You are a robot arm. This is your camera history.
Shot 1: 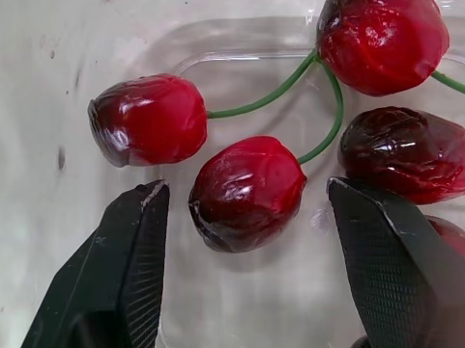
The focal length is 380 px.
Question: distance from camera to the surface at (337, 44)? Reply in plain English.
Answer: The distance between the lens and the surface at (337, 44) is 8.8 cm.

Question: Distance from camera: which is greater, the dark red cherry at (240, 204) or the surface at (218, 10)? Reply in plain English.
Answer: Of the two, the dark red cherry at (240, 204) and the surface at (218, 10), the farther is the surface at (218, 10).

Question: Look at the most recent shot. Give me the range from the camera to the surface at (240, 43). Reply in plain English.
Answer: The surface at (240, 43) is at a depth of 11.2 cm.

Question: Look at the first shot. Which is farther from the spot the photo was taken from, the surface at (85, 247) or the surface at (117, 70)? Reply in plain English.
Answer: When the surface at (85, 247) and the surface at (117, 70) are compared by camera distance, the farther is the surface at (117, 70).

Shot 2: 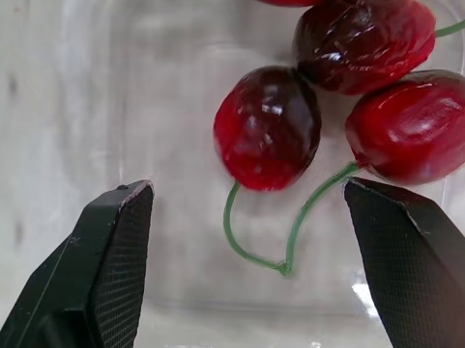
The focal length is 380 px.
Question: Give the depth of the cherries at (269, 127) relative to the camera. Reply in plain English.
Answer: By my estimate, the cherries at (269, 127) are 9.1 cm from the camera.

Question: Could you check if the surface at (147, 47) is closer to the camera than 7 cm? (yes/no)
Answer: no

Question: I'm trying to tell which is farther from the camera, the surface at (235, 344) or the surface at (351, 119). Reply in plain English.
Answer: Of the surface at (235, 344) and the surface at (351, 119), the one with the larger depth is the surface at (235, 344).

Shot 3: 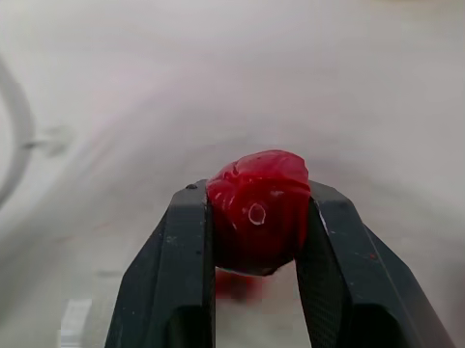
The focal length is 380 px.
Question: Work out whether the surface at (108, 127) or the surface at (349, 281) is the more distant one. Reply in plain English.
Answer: Depth comparison of the surface at (108, 127) and the surface at (349, 281): the farther is the surface at (108, 127).

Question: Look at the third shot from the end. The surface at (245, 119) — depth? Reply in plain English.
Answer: The z-distance from the camera to the surface at (245, 119) is 11.2 cm.

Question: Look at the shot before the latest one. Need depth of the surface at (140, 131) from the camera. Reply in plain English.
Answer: The estimated depth of the surface at (140, 131) from the camera is 11.1 cm.

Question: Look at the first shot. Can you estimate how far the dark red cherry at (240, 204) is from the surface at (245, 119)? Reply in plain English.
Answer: The distance from the surface at (245, 119) to the dark red cherry at (240, 204) is 3.3 cm.

